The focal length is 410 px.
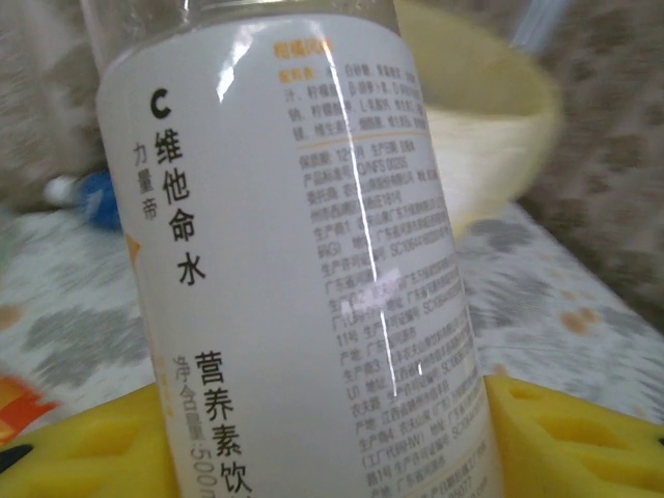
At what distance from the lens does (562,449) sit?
0.198 feet

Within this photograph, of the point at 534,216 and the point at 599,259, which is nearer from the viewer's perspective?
the point at 599,259

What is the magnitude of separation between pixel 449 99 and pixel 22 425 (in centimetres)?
47.4

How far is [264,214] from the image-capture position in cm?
6.0

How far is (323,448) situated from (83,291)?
457 mm

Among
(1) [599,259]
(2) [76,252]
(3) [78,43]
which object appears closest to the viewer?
(3) [78,43]

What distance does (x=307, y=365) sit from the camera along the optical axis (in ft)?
0.198

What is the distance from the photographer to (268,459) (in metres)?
0.060

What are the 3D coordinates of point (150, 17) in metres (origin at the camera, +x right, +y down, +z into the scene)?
(-0.029, -0.037, 0.063)

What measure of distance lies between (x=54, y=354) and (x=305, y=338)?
420 millimetres

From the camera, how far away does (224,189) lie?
6.0 cm

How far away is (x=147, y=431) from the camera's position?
0.226 feet

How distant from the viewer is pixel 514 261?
0.648 metres

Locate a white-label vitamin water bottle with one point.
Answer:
(311, 258)

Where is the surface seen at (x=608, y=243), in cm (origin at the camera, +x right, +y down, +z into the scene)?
(48.5, -1.1, 71.1)

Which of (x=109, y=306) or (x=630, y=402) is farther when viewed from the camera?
(x=630, y=402)

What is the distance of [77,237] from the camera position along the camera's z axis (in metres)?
0.475
